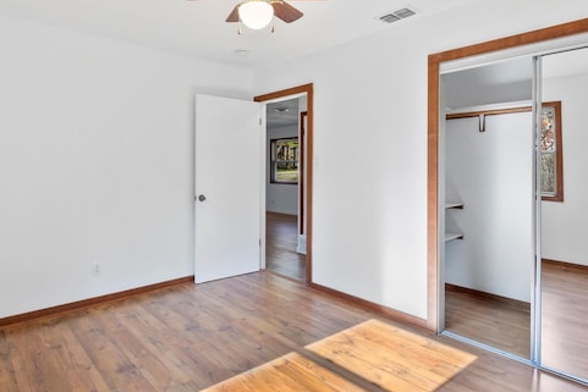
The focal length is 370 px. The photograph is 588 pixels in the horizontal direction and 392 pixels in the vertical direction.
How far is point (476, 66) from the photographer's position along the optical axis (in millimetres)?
2773

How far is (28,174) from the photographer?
3.02 meters

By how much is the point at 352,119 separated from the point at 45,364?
10.1ft

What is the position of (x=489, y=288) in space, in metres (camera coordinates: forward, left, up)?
(3.64, -1.82, -0.85)

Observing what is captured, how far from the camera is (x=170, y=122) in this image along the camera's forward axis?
12.8 feet

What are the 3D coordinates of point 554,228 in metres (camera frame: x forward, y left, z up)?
(2.57, -1.71, -0.21)

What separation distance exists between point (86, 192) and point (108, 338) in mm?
1340

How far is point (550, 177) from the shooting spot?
253 centimetres

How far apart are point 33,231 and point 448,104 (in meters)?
3.89

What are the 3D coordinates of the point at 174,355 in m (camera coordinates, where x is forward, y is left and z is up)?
(2.63, 0.84, -1.11)

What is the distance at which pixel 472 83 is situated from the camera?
3.21m

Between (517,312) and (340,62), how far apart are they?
2.75 metres

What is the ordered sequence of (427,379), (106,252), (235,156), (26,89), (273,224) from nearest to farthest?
(427,379) → (26,89) → (106,252) → (235,156) → (273,224)

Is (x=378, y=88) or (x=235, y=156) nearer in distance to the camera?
(x=378, y=88)

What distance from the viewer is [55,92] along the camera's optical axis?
10.2ft

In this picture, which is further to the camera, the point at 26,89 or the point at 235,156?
the point at 235,156

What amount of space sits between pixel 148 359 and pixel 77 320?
1033mm

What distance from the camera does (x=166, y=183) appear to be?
3930 millimetres

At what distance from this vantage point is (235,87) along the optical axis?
4508 millimetres

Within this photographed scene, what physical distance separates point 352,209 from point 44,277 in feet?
9.25

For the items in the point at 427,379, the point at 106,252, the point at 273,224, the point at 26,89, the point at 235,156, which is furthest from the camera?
the point at 273,224

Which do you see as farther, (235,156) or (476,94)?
(235,156)

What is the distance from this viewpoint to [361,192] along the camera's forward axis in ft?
11.6
